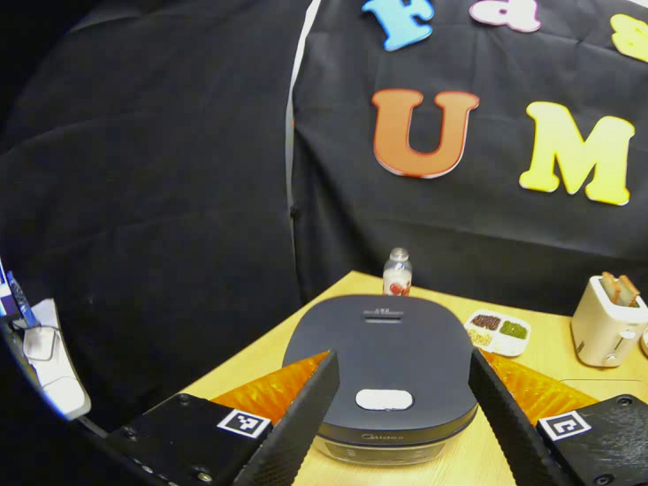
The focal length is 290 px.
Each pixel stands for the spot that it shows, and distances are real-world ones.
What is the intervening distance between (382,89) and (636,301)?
0.912 metres

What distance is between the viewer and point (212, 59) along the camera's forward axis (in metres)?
0.611

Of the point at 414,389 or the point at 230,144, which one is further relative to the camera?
the point at 230,144

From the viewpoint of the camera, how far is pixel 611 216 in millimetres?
444

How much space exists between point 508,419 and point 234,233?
2.857ft

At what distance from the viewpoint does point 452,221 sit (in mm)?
703

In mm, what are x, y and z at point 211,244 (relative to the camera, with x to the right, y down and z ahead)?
(-347, 6, 814)

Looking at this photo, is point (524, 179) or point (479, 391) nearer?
point (479, 391)

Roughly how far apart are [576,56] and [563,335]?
880 millimetres

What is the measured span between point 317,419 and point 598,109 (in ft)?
2.981

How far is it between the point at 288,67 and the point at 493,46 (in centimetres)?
66.1

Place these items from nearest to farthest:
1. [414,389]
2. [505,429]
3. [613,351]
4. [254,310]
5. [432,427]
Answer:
[505,429], [432,427], [414,389], [613,351], [254,310]

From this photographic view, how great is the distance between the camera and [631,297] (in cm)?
26.9

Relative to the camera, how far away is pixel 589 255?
49.8cm

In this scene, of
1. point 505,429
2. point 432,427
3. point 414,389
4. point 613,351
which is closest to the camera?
point 505,429

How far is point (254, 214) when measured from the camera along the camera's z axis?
892 mm

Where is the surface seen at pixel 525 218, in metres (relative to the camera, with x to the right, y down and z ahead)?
(0.514, -0.072, 0.590)

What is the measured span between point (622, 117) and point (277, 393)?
93.9 cm

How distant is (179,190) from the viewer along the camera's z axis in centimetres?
70.5

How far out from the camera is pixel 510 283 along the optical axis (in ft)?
2.098

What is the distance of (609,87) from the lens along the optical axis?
0.342m

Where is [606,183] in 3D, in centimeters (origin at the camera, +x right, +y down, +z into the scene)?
(70.6, -18.0, 43.3)

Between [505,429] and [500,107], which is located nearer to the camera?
[505,429]
